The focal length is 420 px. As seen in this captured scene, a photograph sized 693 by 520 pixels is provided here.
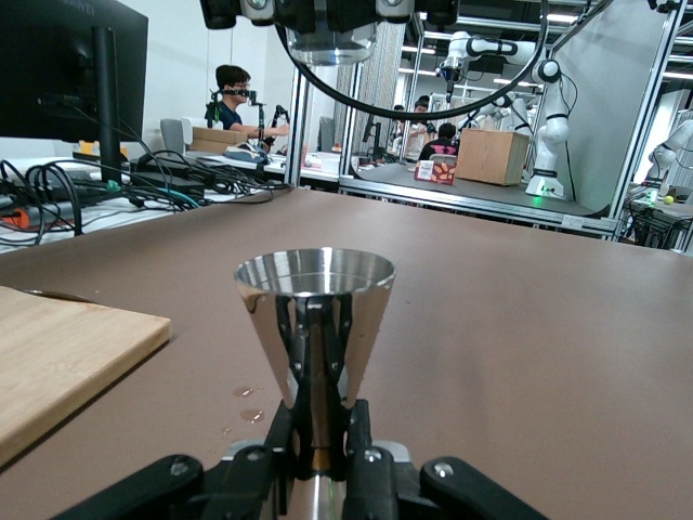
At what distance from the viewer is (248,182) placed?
4.095ft

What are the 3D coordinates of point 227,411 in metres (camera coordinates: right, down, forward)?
(-0.084, 0.100, 0.286)

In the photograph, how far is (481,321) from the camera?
1.633 feet

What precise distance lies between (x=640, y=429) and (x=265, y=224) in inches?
26.33

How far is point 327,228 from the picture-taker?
864mm

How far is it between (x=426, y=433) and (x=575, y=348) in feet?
0.849

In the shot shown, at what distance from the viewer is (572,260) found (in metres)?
0.888

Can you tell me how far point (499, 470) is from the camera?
0.265m

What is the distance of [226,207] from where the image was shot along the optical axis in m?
0.944

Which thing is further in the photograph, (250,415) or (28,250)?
(28,250)

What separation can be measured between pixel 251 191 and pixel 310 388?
1.162 m

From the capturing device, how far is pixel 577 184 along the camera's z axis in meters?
2.284

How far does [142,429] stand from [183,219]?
1.911 feet

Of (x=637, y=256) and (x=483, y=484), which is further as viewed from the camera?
(x=637, y=256)

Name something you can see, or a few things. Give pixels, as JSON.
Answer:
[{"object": "beaker", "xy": [330, 33]}]

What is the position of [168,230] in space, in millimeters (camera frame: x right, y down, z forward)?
(-305, -57, 701)

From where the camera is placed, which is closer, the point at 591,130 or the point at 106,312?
the point at 106,312

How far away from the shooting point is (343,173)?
201.1 centimetres
